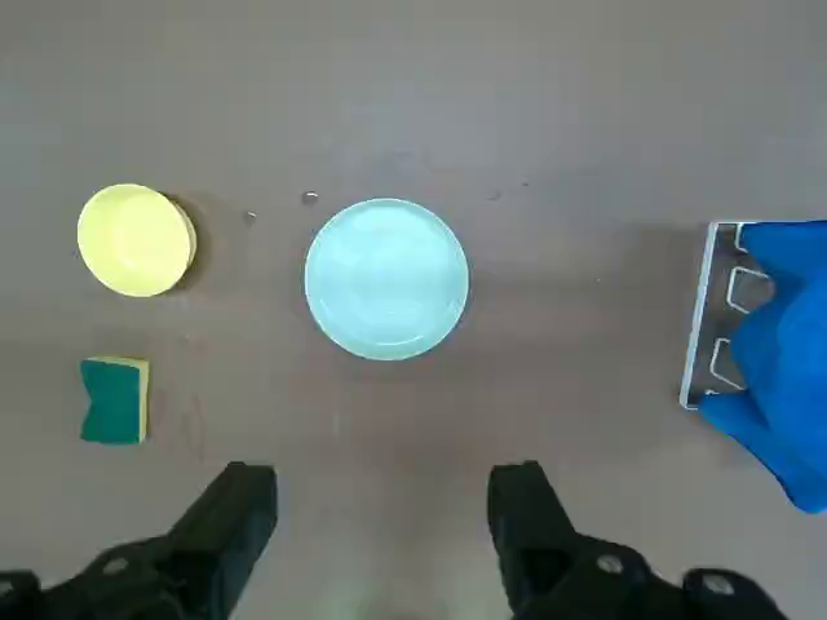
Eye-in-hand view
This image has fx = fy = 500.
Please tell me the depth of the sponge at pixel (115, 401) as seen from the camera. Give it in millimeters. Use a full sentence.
The sponge at pixel (115, 401) has a depth from the camera of 601 millimeters.
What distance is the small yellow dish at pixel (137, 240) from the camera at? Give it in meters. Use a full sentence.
Seen from the camera, the small yellow dish at pixel (137, 240) lies at a depth of 0.56 meters.
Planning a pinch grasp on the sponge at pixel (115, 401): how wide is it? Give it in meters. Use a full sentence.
Measured across, the sponge at pixel (115, 401) comes to 0.07 meters.
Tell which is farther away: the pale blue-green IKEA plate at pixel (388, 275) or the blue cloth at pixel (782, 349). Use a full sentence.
Of the pale blue-green IKEA plate at pixel (388, 275) and the blue cloth at pixel (782, 349), the one with the larger depth is the pale blue-green IKEA plate.
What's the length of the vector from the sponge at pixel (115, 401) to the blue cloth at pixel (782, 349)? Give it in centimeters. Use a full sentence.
The 3D distance between the sponge at pixel (115, 401) and the blue cloth at pixel (782, 349) comes to 72 centimeters.
